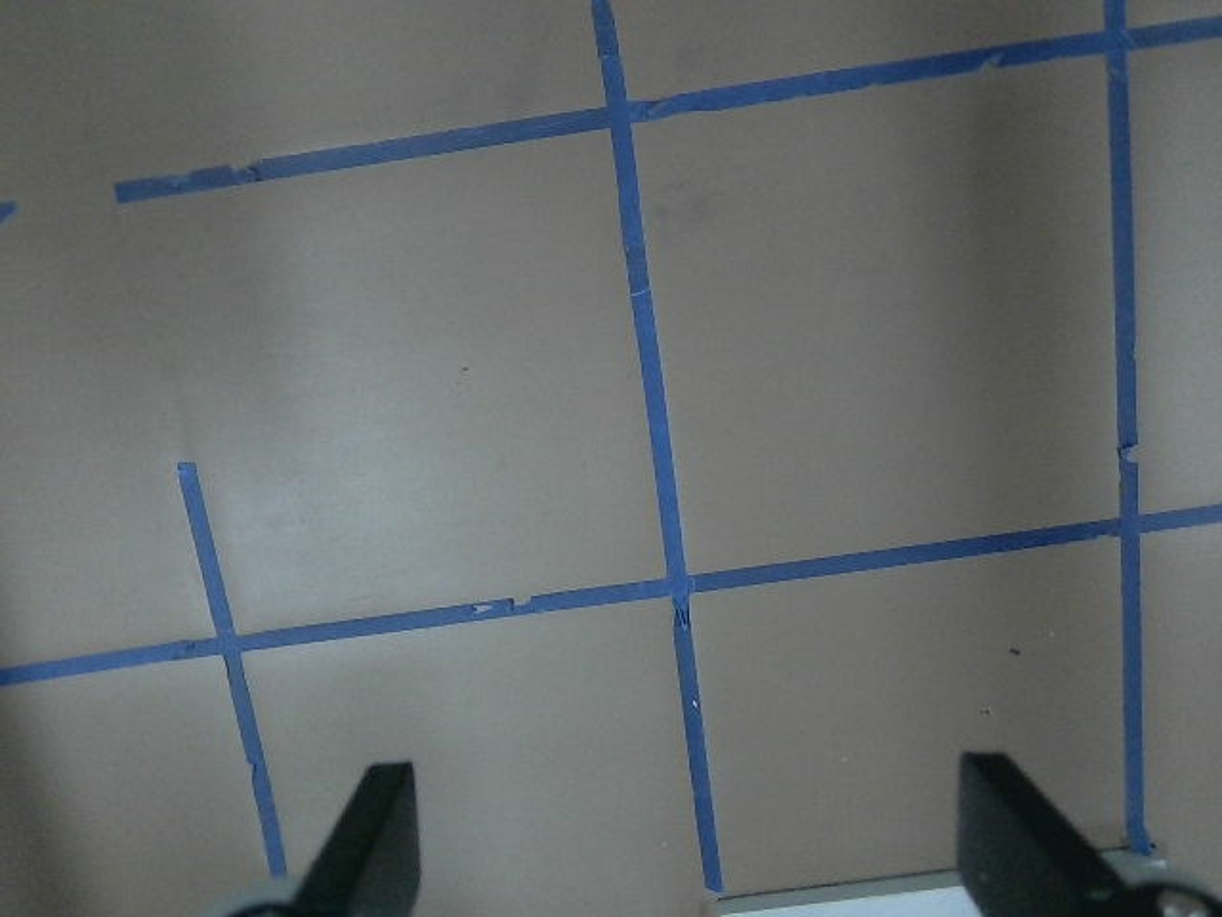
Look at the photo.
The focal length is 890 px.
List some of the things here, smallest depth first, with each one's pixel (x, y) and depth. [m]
1. blue tape strip: [1165, 35], 0.417 m
2. blue tape strip: [940, 65], 0.421 m
3. blue tape strip: [1121, 186], 0.431 m
4. blue tape strip: [346, 157], 0.432 m
5. blue tape strip: [632, 232], 0.438 m
6. blue tape strip: [1167, 522], 0.465 m
7. blue tape strip: [90, 663], 0.485 m

